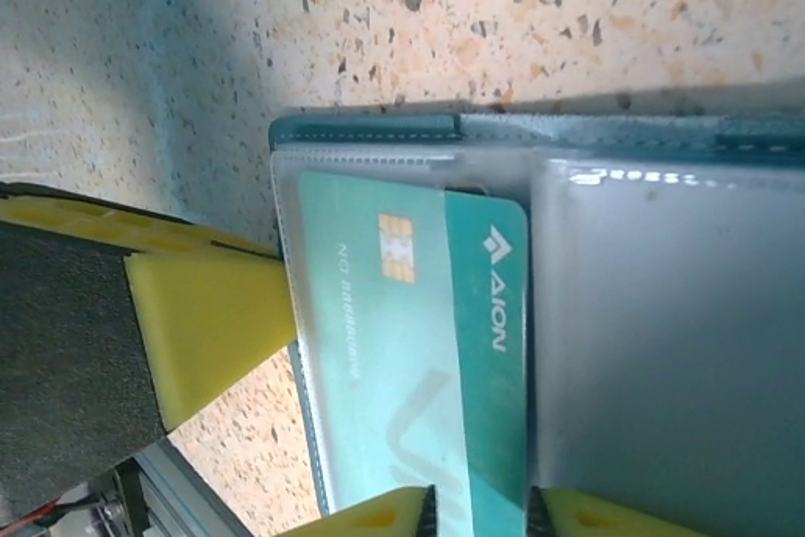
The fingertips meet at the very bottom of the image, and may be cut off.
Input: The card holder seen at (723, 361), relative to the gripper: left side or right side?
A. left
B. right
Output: B
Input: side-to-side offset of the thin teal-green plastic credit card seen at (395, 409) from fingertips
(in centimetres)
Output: left: 1.6 cm
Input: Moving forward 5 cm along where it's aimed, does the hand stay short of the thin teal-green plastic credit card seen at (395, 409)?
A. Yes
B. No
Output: B
